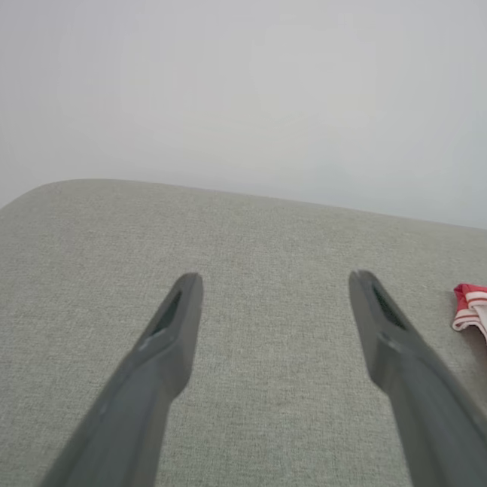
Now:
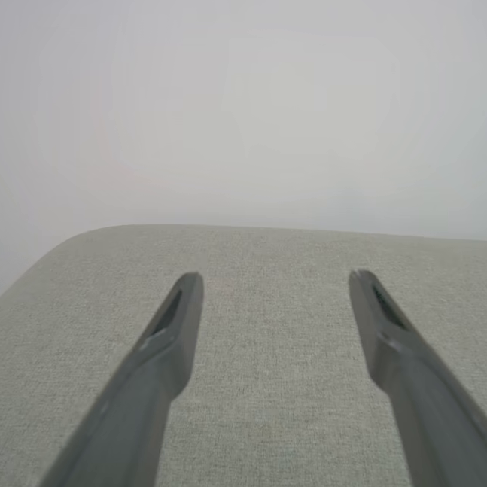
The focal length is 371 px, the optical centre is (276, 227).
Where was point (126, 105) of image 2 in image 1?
[104, 48]
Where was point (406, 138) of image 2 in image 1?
[399, 114]
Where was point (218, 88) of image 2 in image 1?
[208, 39]
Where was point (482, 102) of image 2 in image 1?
[480, 85]
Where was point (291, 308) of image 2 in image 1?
[270, 283]
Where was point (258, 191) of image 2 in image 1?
[242, 155]
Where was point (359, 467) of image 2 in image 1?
[329, 455]
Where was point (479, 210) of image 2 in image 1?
[462, 195]
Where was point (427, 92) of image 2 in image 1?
[427, 68]
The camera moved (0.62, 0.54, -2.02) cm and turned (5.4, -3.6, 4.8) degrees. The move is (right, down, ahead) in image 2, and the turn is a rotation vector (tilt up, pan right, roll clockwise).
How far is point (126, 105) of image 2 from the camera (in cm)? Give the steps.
Match in image 1: (104, 48)
Lens distortion: small
Without the rotation = (104, 48) rotated by (-5.4, 3.6, -4.8) degrees = (125, 106)
Parallax in x = 125 − 126 = -1 px, too small to triangulate
Estimated depth ≈ 61.2 cm
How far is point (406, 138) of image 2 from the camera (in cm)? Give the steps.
Match in image 1: (399, 114)
Lens distortion: small
Without the rotation = (399, 114) rotated by (-5.4, 3.6, -4.8) degrees = (413, 138)
Parallax in x = 413 − 406 = 7 px, too small to triangulate
Estimated depth ≈ 63.7 cm
